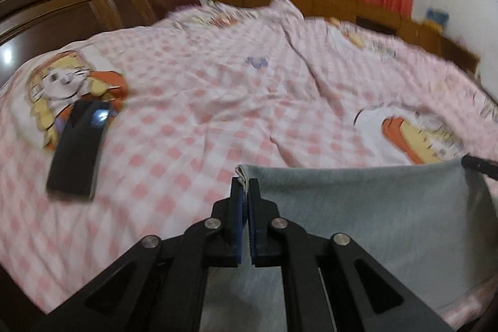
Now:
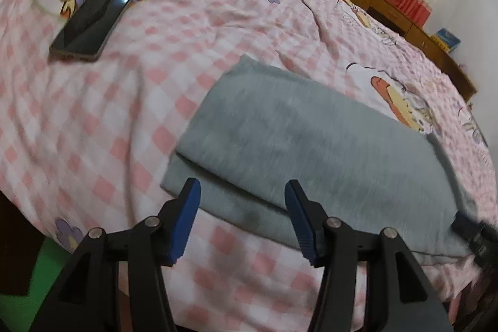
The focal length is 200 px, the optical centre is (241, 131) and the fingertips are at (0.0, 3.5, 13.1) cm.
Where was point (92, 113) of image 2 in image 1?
[104, 267]
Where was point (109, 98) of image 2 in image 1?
[114, 254]
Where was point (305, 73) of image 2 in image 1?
[309, 164]
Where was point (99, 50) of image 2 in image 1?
[91, 190]
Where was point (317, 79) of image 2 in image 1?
[323, 166]
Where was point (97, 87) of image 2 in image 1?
[100, 241]
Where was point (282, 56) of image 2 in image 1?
[280, 148]
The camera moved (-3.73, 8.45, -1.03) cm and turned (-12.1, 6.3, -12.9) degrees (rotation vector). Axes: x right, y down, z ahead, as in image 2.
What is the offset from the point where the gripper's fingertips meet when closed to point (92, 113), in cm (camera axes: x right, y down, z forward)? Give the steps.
Match in image 1: (104, 267)
Lens distortion: too large to triangulate
Estimated depth ≈ 13.6 cm
Right of the camera ≈ -12.7 cm
Down from the camera ≈ -1.5 cm
From the fingertips = (right, down, depth) - fingertips = (-12.7, -1.5, 13.6) - (0.0, 3.5, 13.1) = (-12.7, -5.0, 0.5) cm
Between the fingers? no
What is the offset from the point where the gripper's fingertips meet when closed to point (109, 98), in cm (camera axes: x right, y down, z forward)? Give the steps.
Match in image 1: (114, 254)
Lens distortion: too large to triangulate
Estimated depth ≈ 14.3 cm
Right of the camera ≈ -11.3 cm
Down from the camera ≈ -2.8 cm
From the fingertips = (right, down, depth) - fingertips = (-11.3, -2.8, 14.3) - (0.0, 3.5, 13.1) = (-11.3, -6.3, 1.2) cm
Between the fingers? no
